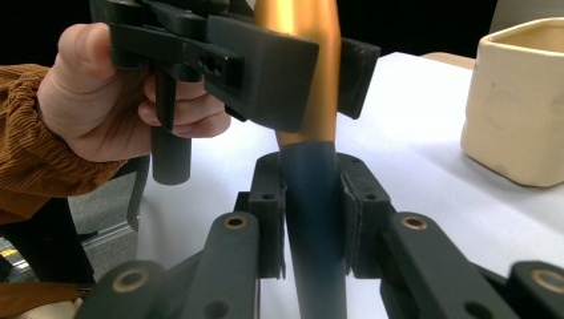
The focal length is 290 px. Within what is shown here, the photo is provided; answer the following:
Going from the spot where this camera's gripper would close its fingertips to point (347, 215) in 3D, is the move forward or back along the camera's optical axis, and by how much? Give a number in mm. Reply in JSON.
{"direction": "back", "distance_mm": 35}

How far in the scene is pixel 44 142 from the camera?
172mm

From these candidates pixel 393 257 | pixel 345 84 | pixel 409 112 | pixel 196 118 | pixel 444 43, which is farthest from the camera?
pixel 444 43

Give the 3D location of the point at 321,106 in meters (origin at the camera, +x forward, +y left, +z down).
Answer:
(0.074, -0.010, -0.013)

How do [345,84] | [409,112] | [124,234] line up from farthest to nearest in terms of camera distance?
[124,234] → [409,112] → [345,84]

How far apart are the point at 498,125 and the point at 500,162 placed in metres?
0.03

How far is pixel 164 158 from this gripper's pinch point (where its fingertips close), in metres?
0.11

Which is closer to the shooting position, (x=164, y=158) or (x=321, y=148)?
(x=321, y=148)

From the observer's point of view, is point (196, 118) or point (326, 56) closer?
point (326, 56)

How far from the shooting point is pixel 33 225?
1.189 ft

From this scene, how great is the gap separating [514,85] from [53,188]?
33.0 centimetres

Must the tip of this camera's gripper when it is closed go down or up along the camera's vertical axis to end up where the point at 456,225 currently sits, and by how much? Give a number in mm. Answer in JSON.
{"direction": "down", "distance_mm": 44}

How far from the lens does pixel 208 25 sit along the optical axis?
87 mm

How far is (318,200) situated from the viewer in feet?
0.25

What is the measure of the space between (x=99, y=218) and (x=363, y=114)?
135.2 cm

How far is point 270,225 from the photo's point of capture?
0.235 ft

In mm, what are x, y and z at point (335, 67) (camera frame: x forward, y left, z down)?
(86, -16, -27)

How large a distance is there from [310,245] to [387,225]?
0.02m

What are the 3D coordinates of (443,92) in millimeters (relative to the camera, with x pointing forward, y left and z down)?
(401, -226, -93)

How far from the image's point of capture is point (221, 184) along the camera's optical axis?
1.030 ft

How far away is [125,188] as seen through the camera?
1.47 m

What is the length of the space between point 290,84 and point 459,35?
126.6cm

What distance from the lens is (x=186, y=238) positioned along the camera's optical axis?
0.26 meters

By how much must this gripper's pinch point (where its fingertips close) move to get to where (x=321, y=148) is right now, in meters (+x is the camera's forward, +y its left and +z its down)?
(-0.036, -0.002, -0.009)

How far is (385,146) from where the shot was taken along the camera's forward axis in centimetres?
31.7

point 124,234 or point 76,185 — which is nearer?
point 76,185

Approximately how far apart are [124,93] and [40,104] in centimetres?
4.3
